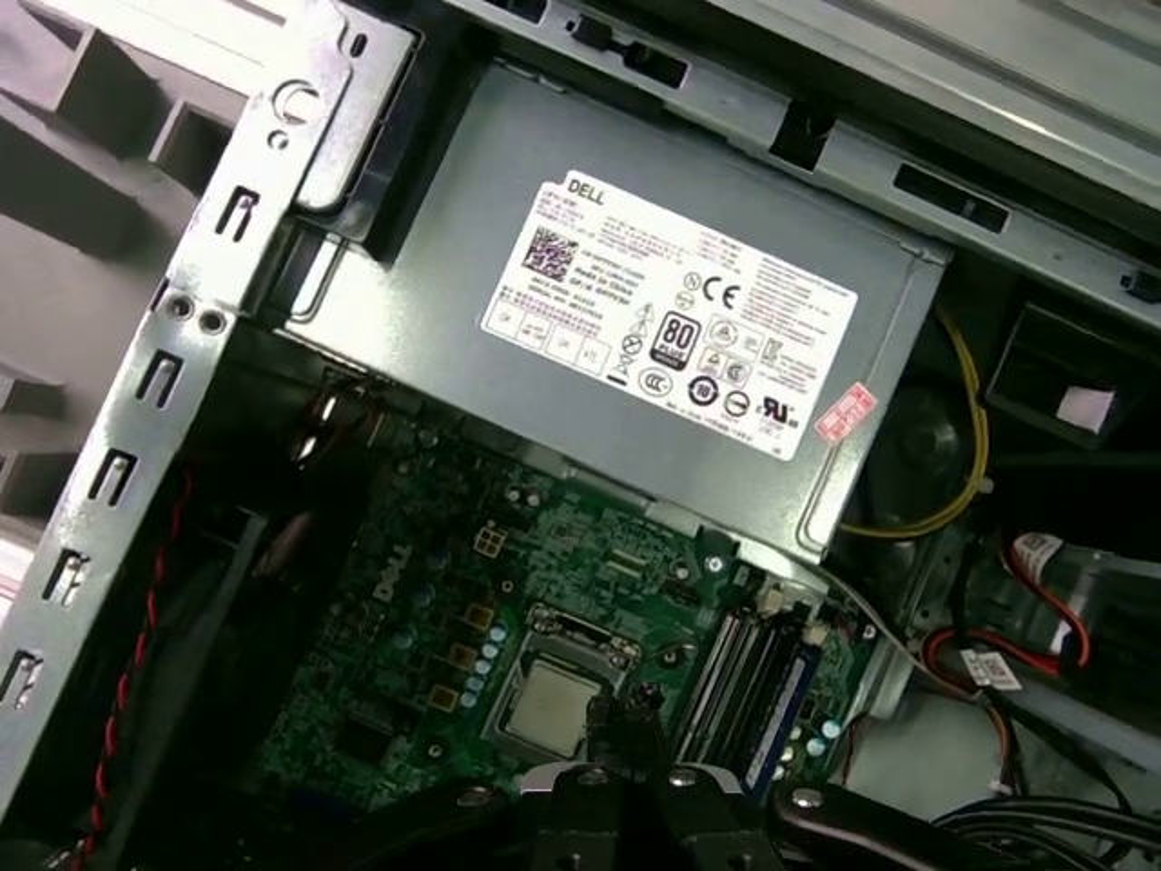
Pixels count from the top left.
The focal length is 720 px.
### If the image were flipped top to bottom before planning, on which side, left or right, would the green board @ column 390, row 690 appear?
left

### Would it be wrong to say the part of the green board @ column 390, row 690 is in the left half of the picture?
no

